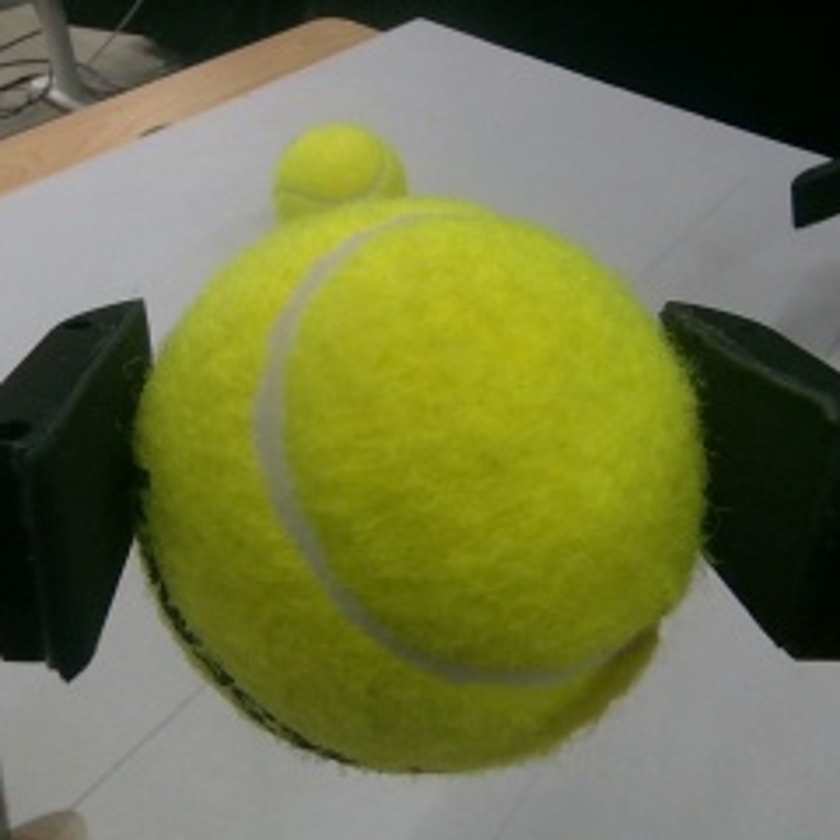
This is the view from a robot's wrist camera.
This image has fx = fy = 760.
The tennis ball at <421, 453> measures 64 millimeters across.
Judging by eye, the tennis ball at <421, 453> is 72 millimeters from the camera.
